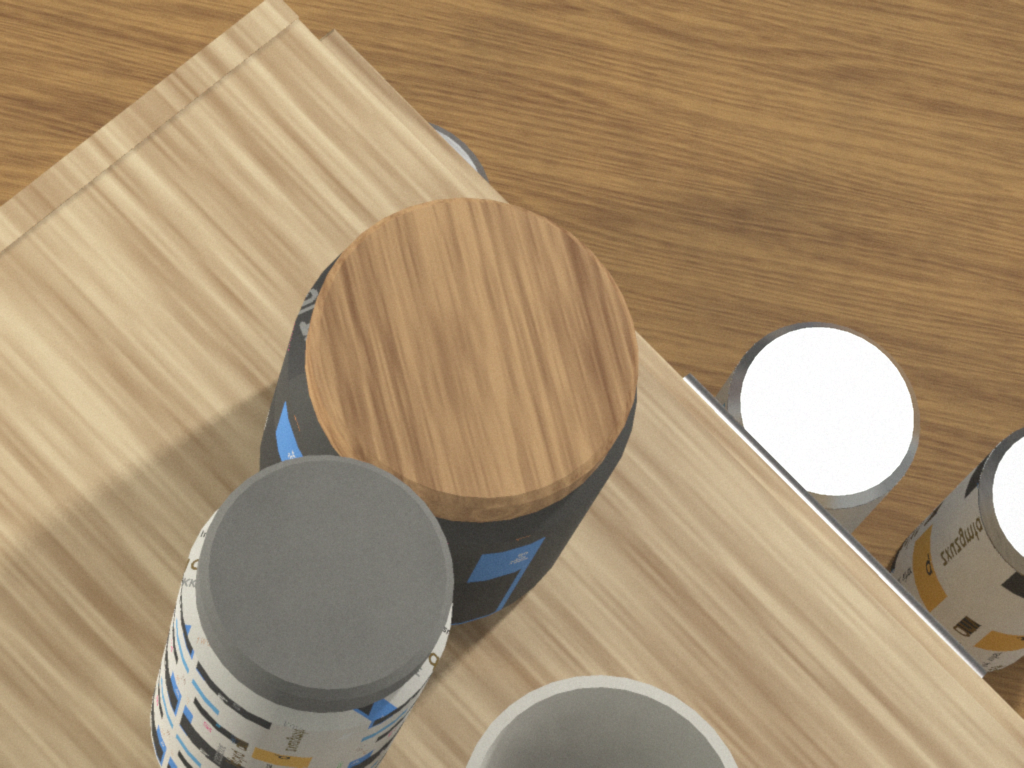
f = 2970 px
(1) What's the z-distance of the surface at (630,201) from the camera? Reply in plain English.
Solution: 123.9 centimetres or so.
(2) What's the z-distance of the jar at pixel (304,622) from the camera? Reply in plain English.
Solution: 65.6 centimetres or so.
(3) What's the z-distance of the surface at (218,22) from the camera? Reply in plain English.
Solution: 123.5 centimetres or so.
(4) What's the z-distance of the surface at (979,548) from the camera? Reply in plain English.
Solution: 109.5 centimetres or so.
